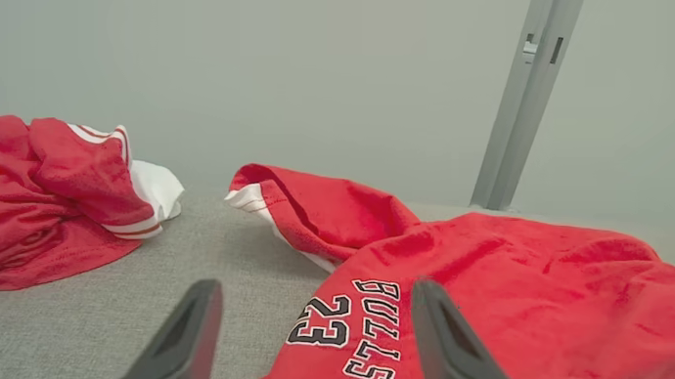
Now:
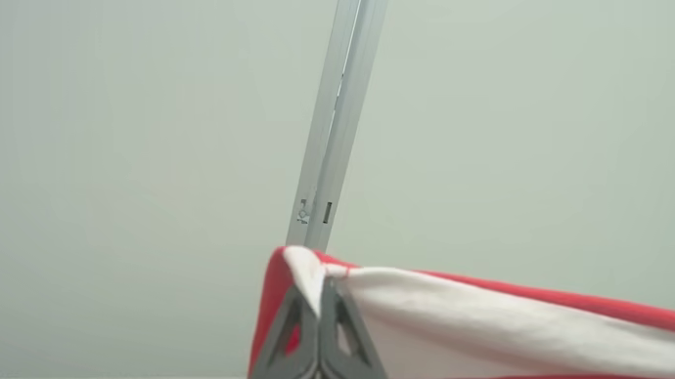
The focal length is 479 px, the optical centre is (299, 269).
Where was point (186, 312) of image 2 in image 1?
[395, 161]
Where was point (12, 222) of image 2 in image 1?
[245, 68]
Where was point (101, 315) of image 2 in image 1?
[317, 161]
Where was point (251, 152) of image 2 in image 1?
out of view
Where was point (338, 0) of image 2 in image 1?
out of view
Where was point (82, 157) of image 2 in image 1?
out of view
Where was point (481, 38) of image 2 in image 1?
out of view
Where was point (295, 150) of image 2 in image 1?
out of view
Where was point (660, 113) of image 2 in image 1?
out of view
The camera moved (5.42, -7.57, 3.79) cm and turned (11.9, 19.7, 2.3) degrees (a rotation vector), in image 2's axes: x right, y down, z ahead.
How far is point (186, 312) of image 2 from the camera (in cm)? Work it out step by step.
Match in image 1: (395, 161)
Lens distortion: small
Corrected for the turn = (395, 161) rotated by (-11.9, -19.7, -2.3) degrees = (225, 263)
Disparity in y = 263 - 312 = -49 px
Pixels from centre = 263 - 269 = -6 px
Depth = (focal length * move down - pixels from centre * move ahead) / disparity = (479 * (-7.57) - (-6) * 3.79) / (-49) = (-3626.03 - (-22.74)) / (-49) = -3603.29 / (-49) = 73.5 cm
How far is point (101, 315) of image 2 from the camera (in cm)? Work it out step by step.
Match in image 1: (317, 161)
Lens distortion: small
Corrected for the turn = (317, 161) rotated by (-11.9, -19.7, -2.3) degrees = (146, 263)
Disparity in y = 263 - 315 = -52 px
Pixels from centre = 263 - 269 = -6 px
Depth = (focal length * move down - pixels from centre * move ahead) / disparity = (479 * (-7.57) - (-6) * 3.79) / (-52) = (-3626.03 - (-22.74)) / (-52) = -3603.29 / (-52) = 69.3 cm
